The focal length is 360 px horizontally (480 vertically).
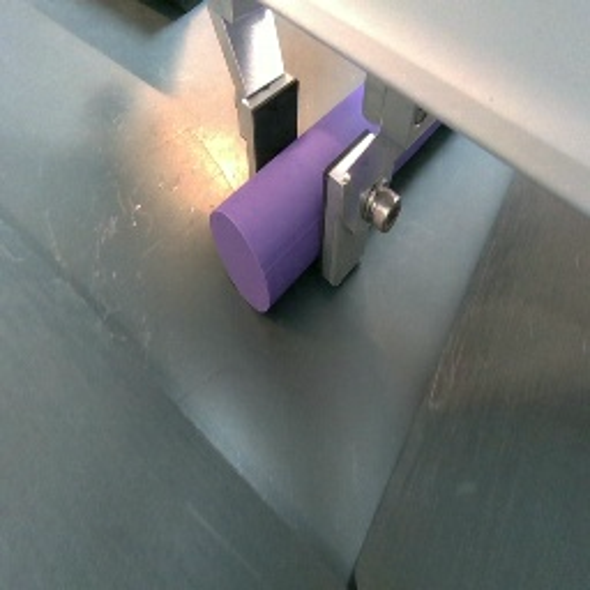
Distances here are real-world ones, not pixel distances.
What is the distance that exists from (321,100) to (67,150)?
0.424 ft

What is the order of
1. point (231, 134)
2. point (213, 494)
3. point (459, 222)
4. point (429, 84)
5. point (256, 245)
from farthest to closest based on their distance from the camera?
1. point (231, 134)
2. point (459, 222)
3. point (256, 245)
4. point (213, 494)
5. point (429, 84)

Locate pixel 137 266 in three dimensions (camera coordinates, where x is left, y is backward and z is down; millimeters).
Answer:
(62, -146, -9)

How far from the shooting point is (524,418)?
88mm

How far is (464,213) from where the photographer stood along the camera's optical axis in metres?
0.159

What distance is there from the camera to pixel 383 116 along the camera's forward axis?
0.105 m

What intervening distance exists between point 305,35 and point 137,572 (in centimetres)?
22.1

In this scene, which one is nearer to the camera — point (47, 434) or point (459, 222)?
point (47, 434)

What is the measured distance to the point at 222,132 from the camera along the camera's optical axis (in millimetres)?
180

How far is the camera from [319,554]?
0.341 feet

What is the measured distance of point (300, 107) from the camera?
18.9 centimetres

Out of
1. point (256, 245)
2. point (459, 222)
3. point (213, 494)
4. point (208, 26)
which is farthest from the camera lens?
point (208, 26)

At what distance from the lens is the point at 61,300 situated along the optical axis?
12.0 centimetres

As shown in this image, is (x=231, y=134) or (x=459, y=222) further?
(x=231, y=134)

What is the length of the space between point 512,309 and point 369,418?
5.2cm

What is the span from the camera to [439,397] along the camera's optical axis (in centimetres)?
11.0

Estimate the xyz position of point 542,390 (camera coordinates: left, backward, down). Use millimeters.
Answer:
(-63, -89, 18)

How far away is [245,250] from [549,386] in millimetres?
91

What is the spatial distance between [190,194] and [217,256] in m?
0.031

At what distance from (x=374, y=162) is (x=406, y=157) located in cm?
5.1

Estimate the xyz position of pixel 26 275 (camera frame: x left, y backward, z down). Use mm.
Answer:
(89, -121, -5)

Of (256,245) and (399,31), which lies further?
(256,245)

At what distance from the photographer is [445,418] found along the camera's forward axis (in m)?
0.103
